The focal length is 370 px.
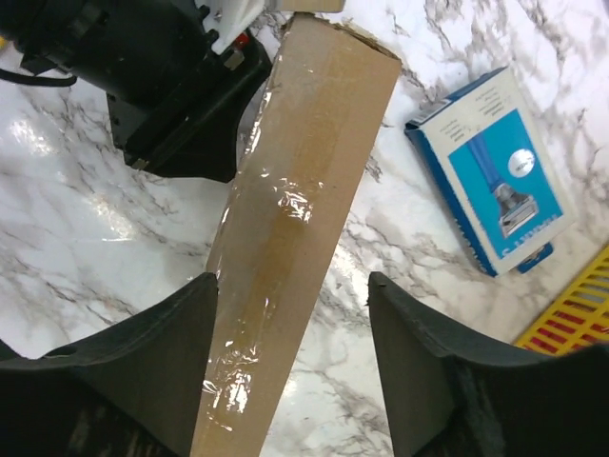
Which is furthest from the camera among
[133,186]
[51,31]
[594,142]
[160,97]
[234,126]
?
[594,142]

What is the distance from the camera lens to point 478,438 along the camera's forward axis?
6.1 centimetres

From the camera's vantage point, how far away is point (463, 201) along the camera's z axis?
0.385m

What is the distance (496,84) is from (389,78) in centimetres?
23.8

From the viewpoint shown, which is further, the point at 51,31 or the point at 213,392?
the point at 213,392

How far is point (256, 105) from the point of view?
1.158 feet

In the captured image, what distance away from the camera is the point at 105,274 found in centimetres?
35.3

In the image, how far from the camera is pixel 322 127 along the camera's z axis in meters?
0.187

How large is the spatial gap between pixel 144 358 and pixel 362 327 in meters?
0.359

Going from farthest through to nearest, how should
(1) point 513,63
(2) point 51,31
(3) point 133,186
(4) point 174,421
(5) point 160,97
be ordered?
(1) point 513,63 > (3) point 133,186 > (5) point 160,97 > (2) point 51,31 > (4) point 174,421

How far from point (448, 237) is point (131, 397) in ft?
1.304

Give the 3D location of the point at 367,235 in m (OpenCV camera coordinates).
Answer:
(0.065, 0.005, 0.400)

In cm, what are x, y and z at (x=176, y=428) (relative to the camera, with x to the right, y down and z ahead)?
(-3.6, 5.5, 10.3)

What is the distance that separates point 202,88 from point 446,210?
31.0cm

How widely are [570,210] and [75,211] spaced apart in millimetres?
510

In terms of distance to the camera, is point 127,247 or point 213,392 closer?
point 213,392

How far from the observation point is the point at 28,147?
1.057 feet

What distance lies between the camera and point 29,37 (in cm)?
15.0

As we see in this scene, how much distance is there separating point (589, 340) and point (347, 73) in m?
0.393

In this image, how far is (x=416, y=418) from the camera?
0.298ft

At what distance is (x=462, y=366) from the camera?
6.3cm

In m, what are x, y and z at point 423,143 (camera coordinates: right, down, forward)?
(0.116, -0.086, 0.369)

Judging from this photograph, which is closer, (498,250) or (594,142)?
(498,250)
